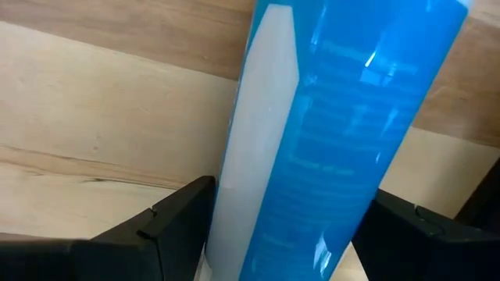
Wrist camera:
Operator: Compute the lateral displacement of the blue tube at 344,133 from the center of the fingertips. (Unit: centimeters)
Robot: Right 1.1 cm
